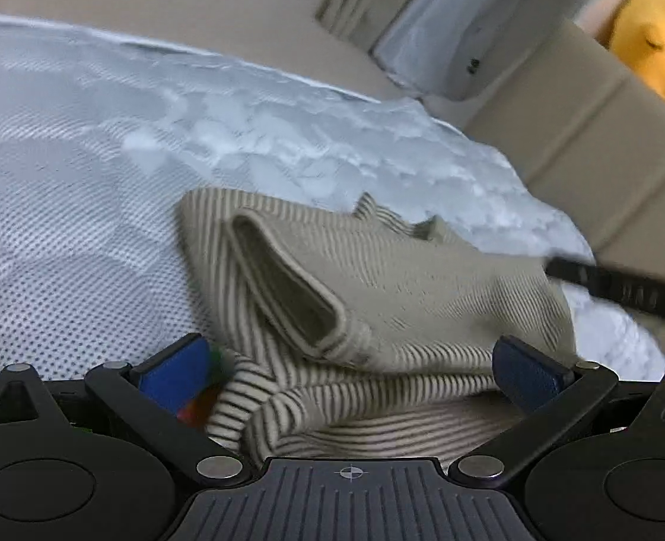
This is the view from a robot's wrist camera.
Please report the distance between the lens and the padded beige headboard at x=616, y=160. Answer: about 0.660 metres
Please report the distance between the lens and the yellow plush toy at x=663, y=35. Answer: about 0.623 metres
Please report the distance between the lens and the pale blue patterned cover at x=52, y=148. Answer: about 0.180 metres
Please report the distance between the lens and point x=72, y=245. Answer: about 0.160 metres
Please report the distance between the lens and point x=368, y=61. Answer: about 1.336 metres
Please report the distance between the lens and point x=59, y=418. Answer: about 0.069 metres
